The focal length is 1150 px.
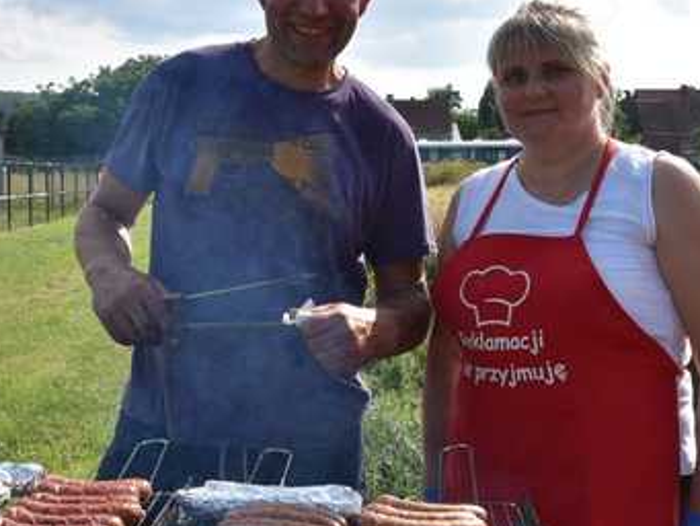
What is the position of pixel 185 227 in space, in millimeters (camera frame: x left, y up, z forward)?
(468, 102, 3254)

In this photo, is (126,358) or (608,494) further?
(126,358)

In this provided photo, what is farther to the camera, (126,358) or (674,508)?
(126,358)

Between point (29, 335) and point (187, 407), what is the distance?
33.7ft

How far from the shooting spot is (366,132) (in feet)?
10.7

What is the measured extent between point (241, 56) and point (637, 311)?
4.27 ft

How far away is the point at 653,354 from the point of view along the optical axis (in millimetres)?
2767

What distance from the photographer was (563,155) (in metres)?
2.86

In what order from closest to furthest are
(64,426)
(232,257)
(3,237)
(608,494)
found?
(608,494) → (232,257) → (64,426) → (3,237)

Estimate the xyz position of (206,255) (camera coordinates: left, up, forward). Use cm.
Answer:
(41, 2, 327)

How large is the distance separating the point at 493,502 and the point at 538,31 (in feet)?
3.77

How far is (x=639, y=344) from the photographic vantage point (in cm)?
275

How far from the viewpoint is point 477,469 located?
2944 mm

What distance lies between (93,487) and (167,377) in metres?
0.58

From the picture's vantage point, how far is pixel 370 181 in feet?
10.7

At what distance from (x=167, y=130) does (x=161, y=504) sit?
1051 millimetres

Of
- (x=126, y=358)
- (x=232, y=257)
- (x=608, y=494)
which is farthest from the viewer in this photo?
(x=126, y=358)

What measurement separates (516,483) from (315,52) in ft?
4.05

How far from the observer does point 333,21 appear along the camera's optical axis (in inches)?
119

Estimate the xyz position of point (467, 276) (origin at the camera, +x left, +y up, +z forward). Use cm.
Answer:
(-29, -3, 290)

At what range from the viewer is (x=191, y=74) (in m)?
3.23

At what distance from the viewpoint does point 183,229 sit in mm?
3261

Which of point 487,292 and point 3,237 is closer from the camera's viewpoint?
point 487,292
